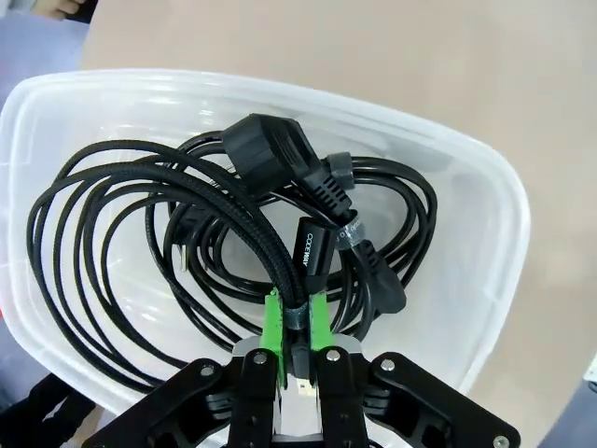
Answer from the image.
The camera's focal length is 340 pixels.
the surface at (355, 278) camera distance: 19 cm
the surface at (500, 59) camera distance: 21 cm
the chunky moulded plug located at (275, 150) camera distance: 15 cm
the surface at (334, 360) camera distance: 10 cm
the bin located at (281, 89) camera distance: 13 cm
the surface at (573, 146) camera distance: 21 cm
